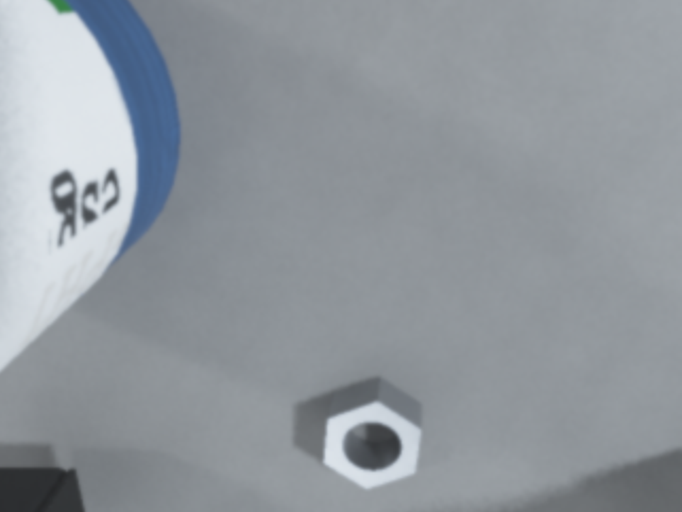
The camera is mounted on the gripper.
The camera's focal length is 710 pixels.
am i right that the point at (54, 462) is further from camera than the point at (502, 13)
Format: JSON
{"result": true}
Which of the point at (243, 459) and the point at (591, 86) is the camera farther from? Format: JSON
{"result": "point at (243, 459)"}
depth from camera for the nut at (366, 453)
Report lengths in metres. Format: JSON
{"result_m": 0.103}
